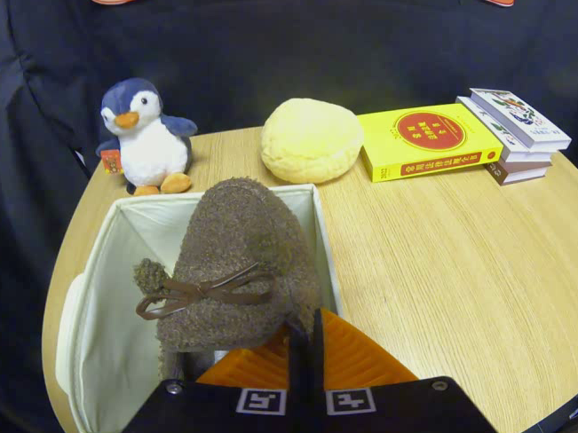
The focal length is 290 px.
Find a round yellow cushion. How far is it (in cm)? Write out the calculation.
Position in the image: (312, 139)
Opposite edges: (260, 139), (362, 143)
Size in pixels = sqrt((362 - 260)^2 + (143 - 139)^2) = 102 px
True size: about 16.1 cm
Distance = focal length * true size / size in pixels = 290 * 16.1 / 102 = 45.8 cm
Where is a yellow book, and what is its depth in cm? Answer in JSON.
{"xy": [429, 141], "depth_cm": 49.4}
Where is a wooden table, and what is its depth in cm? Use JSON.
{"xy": [442, 263], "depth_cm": 36.8}
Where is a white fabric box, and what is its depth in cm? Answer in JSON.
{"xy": [104, 307], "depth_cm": 17.9}
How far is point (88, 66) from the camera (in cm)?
52.8
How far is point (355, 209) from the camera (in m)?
0.45
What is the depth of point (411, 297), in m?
0.33
